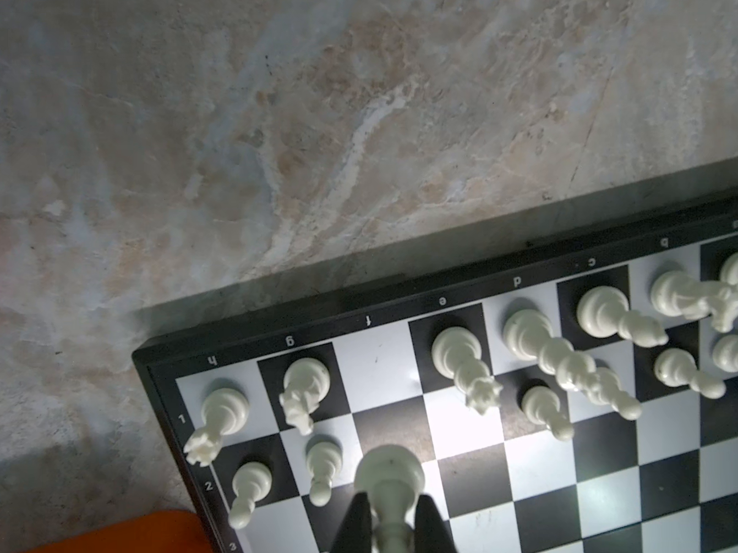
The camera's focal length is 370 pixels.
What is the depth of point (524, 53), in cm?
14.8
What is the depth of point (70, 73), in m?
0.136
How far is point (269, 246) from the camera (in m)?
0.157
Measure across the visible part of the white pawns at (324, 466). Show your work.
True span ≈ 2.4 cm
Edge pixels: (324, 441), (324, 505)
Span in the image = 505 - 441 = 64 px
